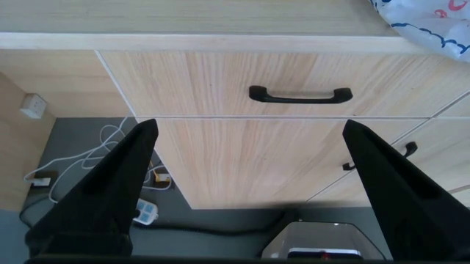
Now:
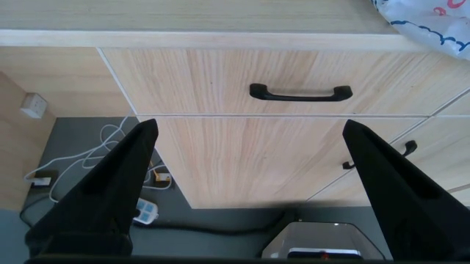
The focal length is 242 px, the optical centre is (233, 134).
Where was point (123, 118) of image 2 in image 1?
[122, 118]
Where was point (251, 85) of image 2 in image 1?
[250, 87]
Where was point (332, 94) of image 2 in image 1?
[332, 96]
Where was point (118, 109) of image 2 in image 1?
[118, 110]
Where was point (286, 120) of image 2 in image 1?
[286, 122]
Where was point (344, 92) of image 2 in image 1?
[344, 94]
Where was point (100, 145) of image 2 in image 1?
[99, 146]
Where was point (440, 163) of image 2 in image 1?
[440, 164]
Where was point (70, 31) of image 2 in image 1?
[68, 34]
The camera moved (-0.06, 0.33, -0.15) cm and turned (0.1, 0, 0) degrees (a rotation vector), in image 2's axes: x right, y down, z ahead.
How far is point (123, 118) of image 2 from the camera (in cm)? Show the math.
Same point in image 1: (122, 118)
Lens distortion: small
Without the rotation = (122, 118) rotated by (-0.1, 0, 0) degrees = (122, 118)
Shift in x = 122 - 123 = -1 px, too small to triangulate
Depth ≈ 106.8 cm
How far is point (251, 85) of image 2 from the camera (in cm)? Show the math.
Same point in image 1: (250, 87)
Lens distortion: small
Without the rotation = (250, 87) rotated by (-0.1, 0, 0) degrees = (250, 87)
Shift in y = 87 - 85 = 2 px, too small to triangulate
Depth ≈ 27.6 cm
